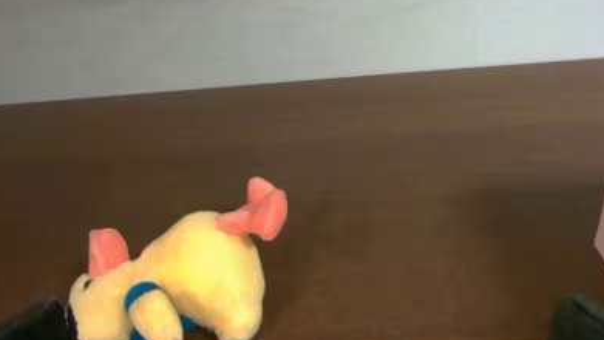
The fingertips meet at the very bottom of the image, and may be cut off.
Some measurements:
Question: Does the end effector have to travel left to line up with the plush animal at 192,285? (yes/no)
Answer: Yes.

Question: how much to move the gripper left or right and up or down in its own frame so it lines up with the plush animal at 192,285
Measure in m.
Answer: The gripper should go 0.069 metres to the left and 0.122 metres down.

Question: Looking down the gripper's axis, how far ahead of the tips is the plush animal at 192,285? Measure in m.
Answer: 0.149 metres ahead.

